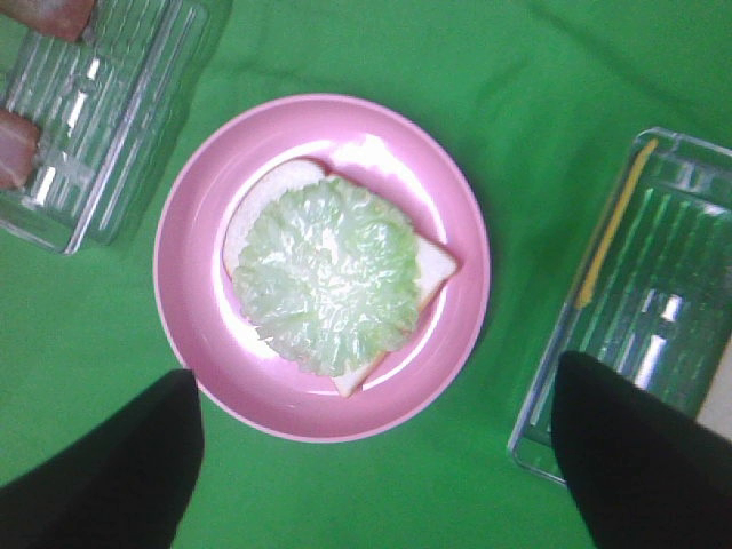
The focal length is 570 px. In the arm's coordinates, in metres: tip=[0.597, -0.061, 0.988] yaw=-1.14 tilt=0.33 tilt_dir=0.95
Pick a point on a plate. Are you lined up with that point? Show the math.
Plate: at (359, 137)
Spot straight below the gripper: (420, 275)
Offset right in the picture ~ -0.040 m
Offset up in the picture ~ 0.085 m
Picture right, in the arm's axes = (cos(yaw), sin(yaw)) = (cos(-1.14), sin(-1.14)) = (0.418, -0.909)
Picture up, in the arm's axes = (-sin(yaw), cos(yaw)) = (0.909, 0.418)
Move = offset right * picture right + offset up * picture up = -0.040 * (0.418, -0.909) + 0.085 * (0.909, 0.418) = (0.061, 0.072) m
Target = tip + move = (0.597, -0.061) + (0.061, 0.072) = (0.658, 0.011) m
Distance to move = sqrt(0.061**2 + 0.072**2) = 0.094 m
Lined up (within 0.02 m)? 0.094 >= 0.02, so no
